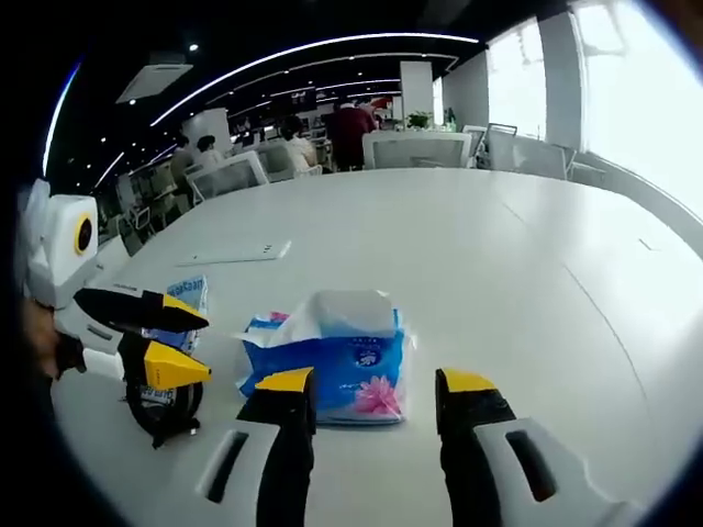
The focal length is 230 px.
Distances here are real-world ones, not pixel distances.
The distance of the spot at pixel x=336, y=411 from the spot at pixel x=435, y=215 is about 436 millimetres.
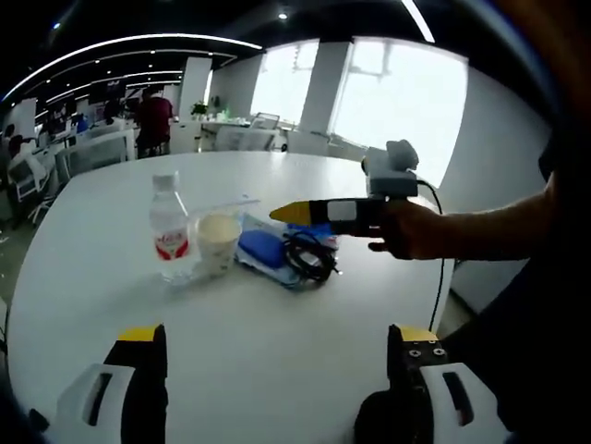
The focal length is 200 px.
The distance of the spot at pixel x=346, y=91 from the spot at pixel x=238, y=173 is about 2507 millimetres.
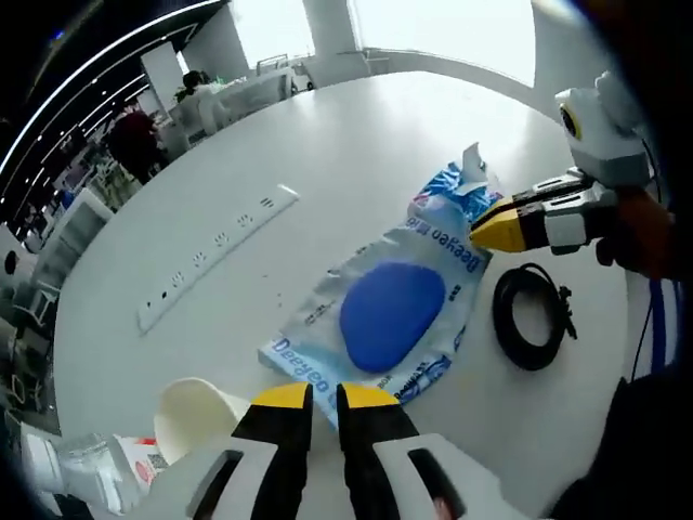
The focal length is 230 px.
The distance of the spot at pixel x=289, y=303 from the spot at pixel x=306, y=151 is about 326 millimetres.
